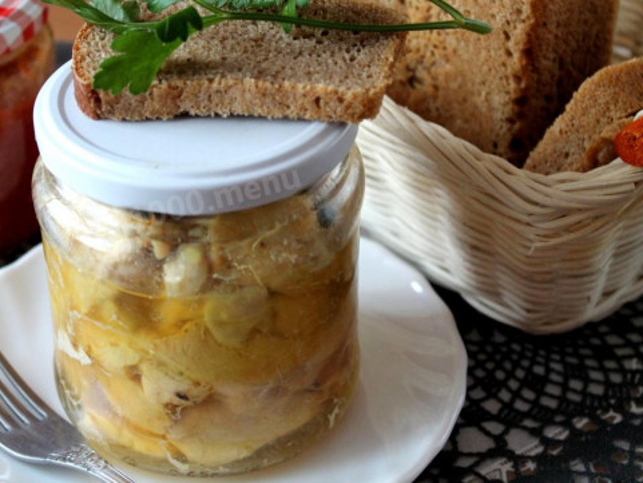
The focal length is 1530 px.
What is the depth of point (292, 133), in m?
0.419
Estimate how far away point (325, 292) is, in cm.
43.7
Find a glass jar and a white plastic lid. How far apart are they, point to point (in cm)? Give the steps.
Glass jar: at (198, 282), depth ≈ 41.6 cm
White plastic lid: at (182, 157), depth ≈ 41.1 cm
Gap in the image plane ≈ 3.4 cm
Depth gap = 41.6 − 41.1 = 0.5 cm
Distance = √(gap in the image plane² + depth gap²) = √(3.4² + 0.5²) = 3.4 cm
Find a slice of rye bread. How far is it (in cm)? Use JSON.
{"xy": [254, 67], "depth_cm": 42.9}
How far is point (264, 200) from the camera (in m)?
0.409
